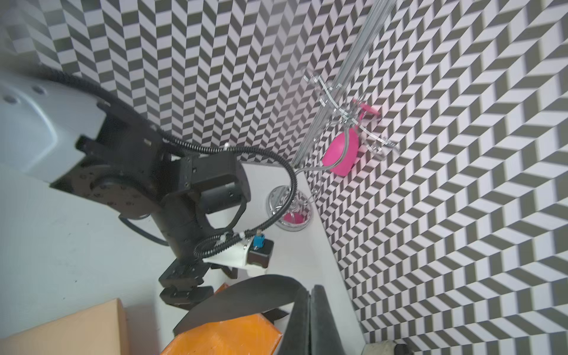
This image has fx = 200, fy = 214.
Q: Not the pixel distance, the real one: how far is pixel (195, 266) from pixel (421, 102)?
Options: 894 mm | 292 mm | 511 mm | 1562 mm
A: 511 mm
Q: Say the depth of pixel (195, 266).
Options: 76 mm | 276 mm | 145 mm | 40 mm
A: 276 mm
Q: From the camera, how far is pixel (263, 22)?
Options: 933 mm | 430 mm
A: 430 mm
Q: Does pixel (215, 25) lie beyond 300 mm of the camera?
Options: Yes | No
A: Yes
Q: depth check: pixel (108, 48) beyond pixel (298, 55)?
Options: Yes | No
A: No
